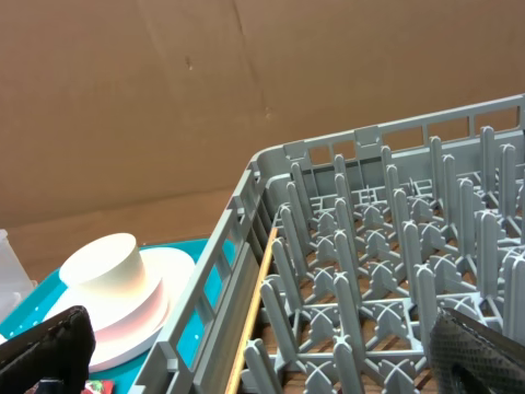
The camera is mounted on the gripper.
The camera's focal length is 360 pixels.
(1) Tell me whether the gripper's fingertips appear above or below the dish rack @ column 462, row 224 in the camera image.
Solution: below
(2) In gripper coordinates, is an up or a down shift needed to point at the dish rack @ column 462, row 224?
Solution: down
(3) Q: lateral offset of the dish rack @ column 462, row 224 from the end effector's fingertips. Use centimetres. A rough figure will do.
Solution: 18 right
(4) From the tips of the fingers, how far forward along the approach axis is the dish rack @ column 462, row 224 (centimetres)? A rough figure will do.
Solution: 21
